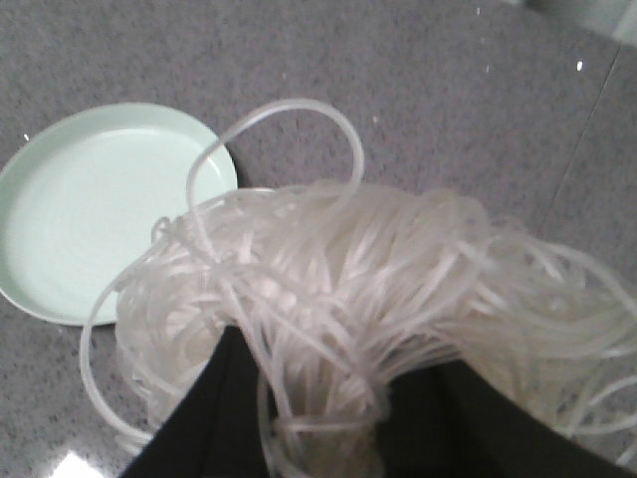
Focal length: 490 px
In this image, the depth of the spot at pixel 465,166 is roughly 401 millimeters.
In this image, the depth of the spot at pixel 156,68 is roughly 459 millimeters.
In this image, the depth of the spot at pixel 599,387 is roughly 298 millimeters.
